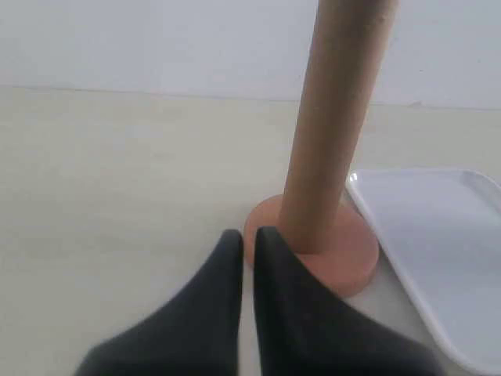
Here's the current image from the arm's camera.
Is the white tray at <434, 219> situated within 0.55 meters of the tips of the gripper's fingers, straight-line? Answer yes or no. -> Yes.
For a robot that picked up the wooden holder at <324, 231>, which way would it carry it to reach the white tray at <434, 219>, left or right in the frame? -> right
